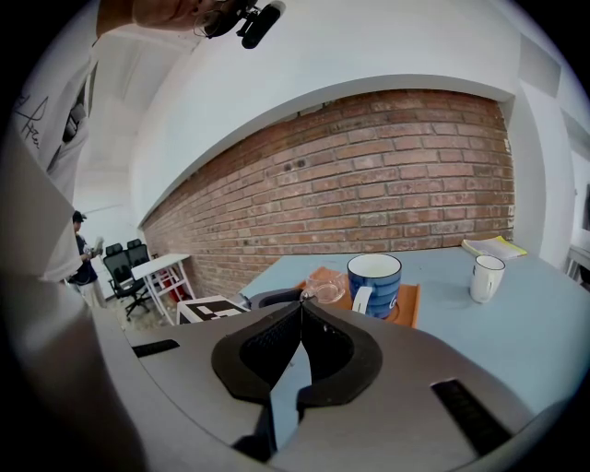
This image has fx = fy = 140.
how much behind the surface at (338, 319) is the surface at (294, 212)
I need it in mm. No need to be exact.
595 millimeters
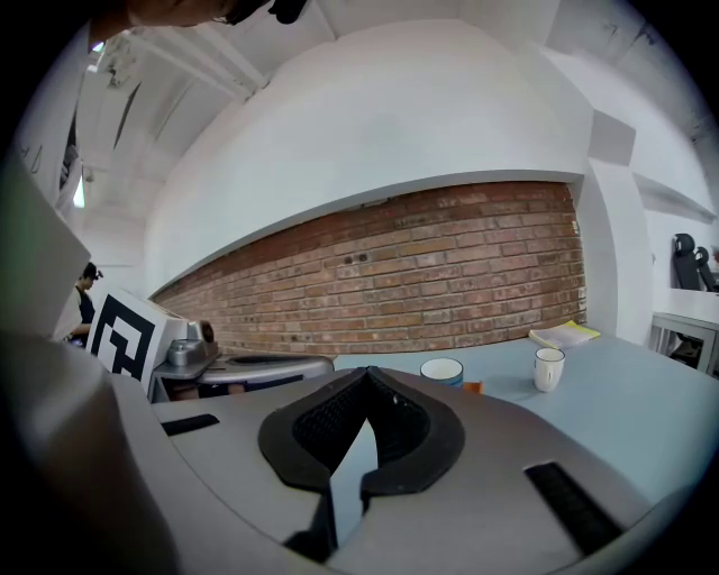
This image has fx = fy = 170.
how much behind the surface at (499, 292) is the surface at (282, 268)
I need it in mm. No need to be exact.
276 millimeters
